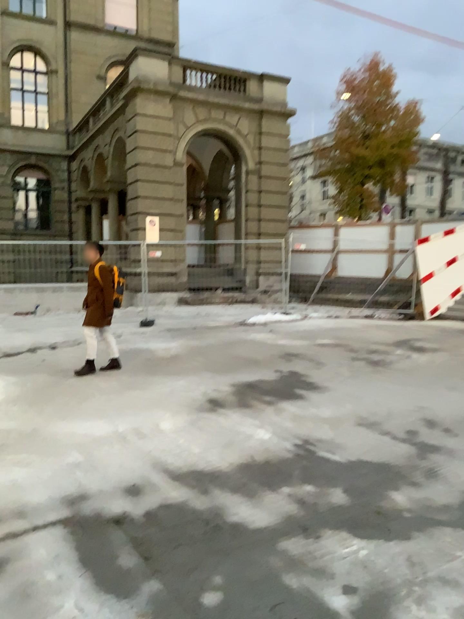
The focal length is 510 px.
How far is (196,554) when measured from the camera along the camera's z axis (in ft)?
8.46

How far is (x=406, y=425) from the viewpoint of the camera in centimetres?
445

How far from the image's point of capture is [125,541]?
8.88 ft

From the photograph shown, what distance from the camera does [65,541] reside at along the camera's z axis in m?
2.72

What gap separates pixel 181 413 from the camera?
4.97 metres

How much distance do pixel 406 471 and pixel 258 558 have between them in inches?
58.3

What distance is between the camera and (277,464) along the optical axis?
147 inches

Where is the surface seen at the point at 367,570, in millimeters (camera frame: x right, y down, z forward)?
(644, 1265, 2426)

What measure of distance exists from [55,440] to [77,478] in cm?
86

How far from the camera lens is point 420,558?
8.25ft

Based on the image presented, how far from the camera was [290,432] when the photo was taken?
440cm

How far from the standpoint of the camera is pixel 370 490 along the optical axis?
10.7 ft

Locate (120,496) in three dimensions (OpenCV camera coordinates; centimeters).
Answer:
(-70, 122, 325)

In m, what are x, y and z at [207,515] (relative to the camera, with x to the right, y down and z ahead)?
(-0.13, 1.23, 2.97)
